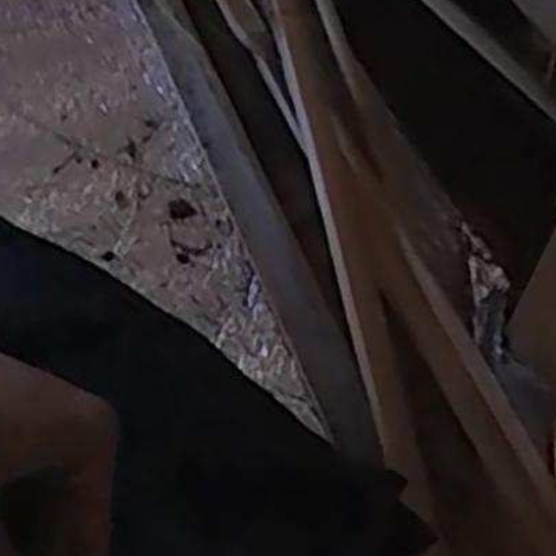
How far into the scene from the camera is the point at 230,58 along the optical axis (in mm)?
583

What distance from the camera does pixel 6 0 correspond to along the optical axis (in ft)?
2.02

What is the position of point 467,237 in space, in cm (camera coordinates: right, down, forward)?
(10.5, -2.2, 56.6)

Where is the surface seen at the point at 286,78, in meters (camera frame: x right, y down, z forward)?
(0.004, -0.112, 0.566)

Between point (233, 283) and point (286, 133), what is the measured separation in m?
0.09

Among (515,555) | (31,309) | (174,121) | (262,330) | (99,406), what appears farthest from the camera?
(174,121)

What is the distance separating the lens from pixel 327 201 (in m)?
0.53

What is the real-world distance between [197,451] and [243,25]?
311mm

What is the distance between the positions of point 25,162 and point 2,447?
292 millimetres

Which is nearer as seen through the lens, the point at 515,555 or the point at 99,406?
the point at 99,406

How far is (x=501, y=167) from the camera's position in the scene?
0.68 metres

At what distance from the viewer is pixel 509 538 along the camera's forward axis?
0.45 meters

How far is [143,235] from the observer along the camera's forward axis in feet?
1.80

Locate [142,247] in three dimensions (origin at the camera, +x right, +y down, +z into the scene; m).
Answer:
(-0.074, -0.016, 0.544)

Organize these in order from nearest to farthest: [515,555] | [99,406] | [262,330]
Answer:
[99,406]
[515,555]
[262,330]

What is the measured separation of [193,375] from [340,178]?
0.591ft

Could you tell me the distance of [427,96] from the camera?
2.307 feet

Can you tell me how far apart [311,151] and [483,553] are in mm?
224

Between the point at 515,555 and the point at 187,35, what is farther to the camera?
the point at 187,35

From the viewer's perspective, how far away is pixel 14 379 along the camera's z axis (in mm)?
316

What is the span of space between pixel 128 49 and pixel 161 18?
0.03m

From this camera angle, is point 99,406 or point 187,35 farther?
point 187,35

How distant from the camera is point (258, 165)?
54.9cm
